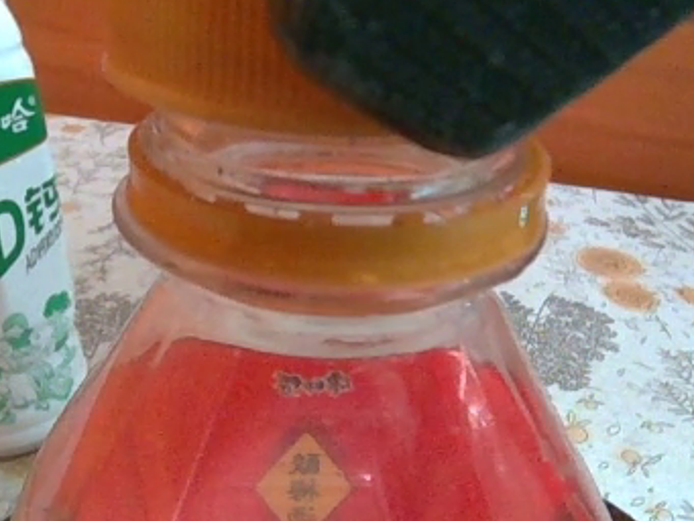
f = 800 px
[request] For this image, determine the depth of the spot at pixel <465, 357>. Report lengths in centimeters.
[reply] 7.1 centimeters
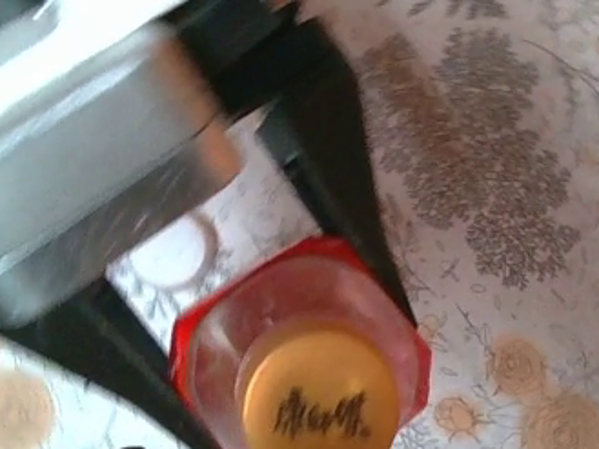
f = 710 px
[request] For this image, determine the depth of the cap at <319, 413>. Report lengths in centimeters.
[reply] 12.5 centimeters
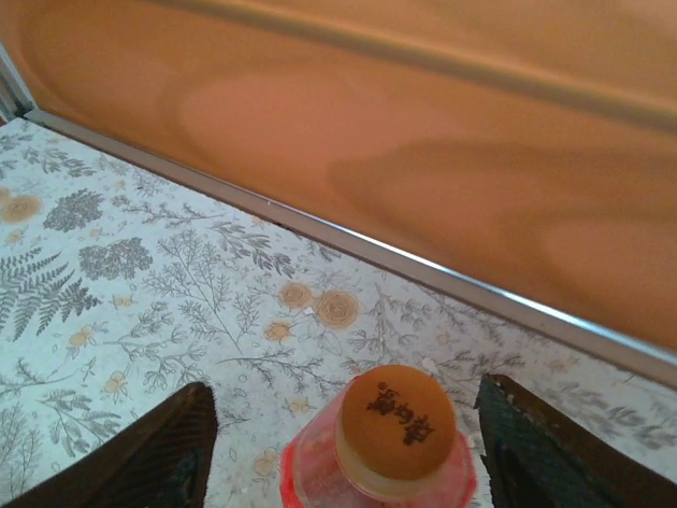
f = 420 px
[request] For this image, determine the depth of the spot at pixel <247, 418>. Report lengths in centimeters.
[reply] 31.4 centimeters
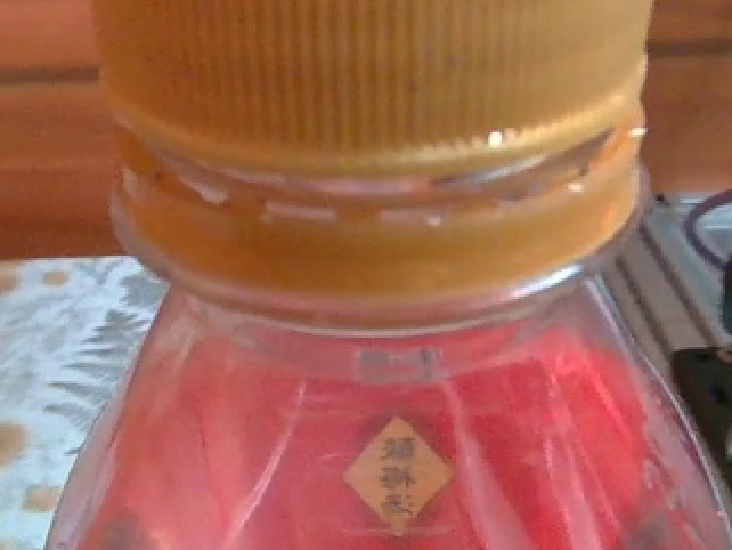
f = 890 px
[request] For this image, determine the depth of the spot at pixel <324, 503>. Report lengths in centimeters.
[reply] 6.3 centimeters
